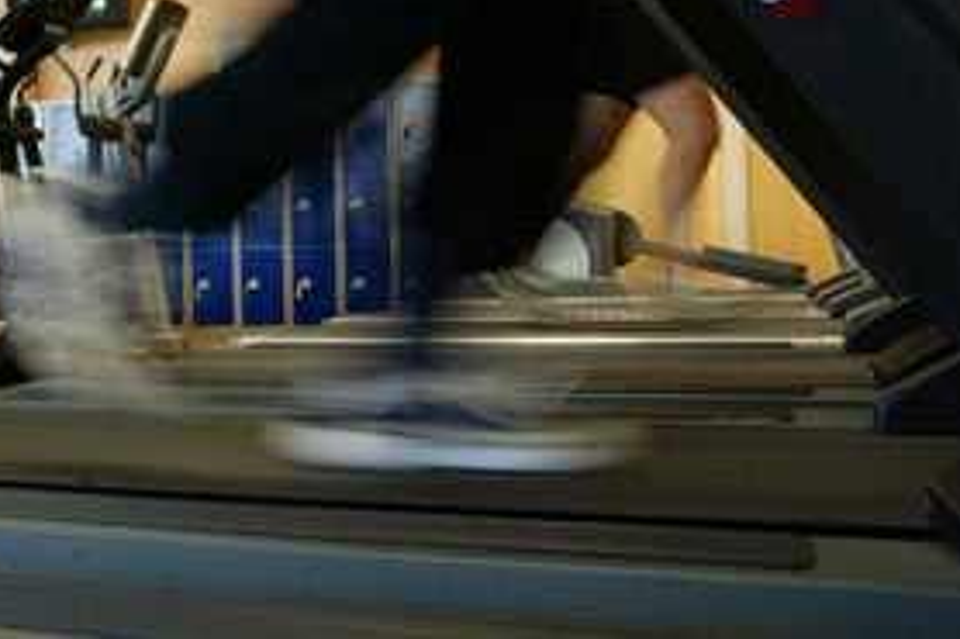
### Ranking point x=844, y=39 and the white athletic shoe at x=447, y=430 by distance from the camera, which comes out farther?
That's the white athletic shoe at x=447, y=430.

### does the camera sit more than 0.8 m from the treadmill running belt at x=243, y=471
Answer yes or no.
yes

